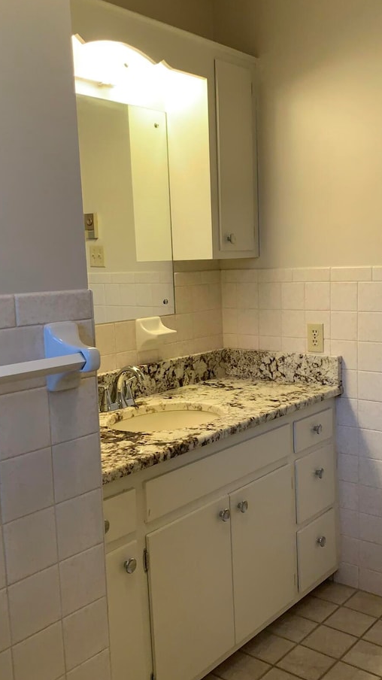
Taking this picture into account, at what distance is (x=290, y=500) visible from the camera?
7.32 ft

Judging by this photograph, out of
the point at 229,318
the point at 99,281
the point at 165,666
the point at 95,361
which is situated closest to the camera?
the point at 95,361

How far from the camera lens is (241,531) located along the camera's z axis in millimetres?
2006

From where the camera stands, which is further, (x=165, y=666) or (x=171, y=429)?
(x=171, y=429)

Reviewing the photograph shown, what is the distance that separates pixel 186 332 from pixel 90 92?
0.97 metres

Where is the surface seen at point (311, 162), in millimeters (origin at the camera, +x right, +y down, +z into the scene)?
(454, -669, 2410)

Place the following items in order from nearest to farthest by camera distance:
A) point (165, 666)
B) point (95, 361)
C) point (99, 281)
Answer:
point (95, 361)
point (165, 666)
point (99, 281)

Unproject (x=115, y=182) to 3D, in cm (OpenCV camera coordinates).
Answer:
(-25, -53, 216)

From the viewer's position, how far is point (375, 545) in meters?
2.41

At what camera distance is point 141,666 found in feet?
5.46

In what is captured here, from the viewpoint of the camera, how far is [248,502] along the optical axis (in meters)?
2.03

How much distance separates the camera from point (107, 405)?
213cm

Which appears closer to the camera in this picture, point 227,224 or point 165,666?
point 165,666

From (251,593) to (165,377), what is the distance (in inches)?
33.1

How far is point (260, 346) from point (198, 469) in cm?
93

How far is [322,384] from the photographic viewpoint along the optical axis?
8.00ft

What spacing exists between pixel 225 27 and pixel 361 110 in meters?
0.74

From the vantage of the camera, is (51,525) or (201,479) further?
(201,479)

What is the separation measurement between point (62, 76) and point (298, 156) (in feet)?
4.81

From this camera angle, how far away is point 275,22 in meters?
2.46

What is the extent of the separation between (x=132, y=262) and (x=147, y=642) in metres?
1.22

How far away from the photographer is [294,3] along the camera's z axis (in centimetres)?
240

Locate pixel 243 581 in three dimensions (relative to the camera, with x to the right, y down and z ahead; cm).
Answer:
(17, 77, 203)
